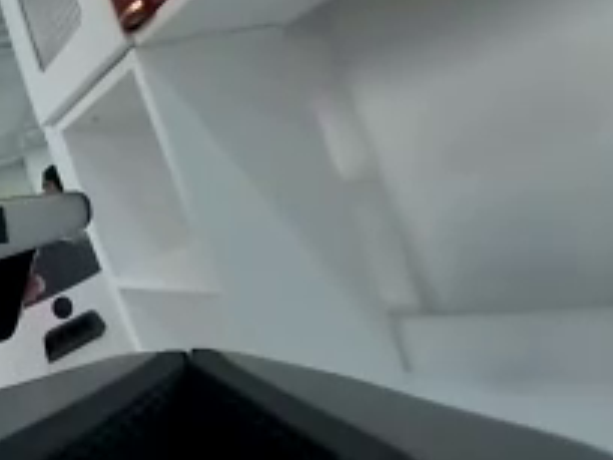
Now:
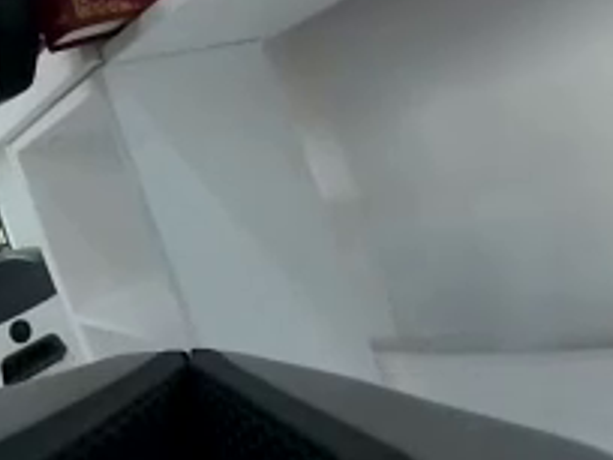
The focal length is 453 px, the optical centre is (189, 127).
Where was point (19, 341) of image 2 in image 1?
[61, 316]
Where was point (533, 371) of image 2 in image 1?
[544, 332]
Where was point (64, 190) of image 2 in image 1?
[107, 167]
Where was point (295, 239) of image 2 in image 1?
[315, 204]
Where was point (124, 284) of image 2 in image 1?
[166, 252]
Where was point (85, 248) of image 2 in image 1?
[128, 220]
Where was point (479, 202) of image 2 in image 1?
[486, 169]
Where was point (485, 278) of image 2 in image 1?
[495, 242]
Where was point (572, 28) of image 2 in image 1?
[563, 1]
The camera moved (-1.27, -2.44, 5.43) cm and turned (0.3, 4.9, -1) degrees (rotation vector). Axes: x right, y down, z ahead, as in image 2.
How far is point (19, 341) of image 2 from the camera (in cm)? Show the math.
Same point in image 1: (61, 316)
Lens distortion: too large to triangulate
Estimated depth: about 92.5 cm
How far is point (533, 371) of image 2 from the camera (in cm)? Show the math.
Same point in image 1: (544, 332)
Lens distortion: too large to triangulate
Estimated depth: about 39.3 cm
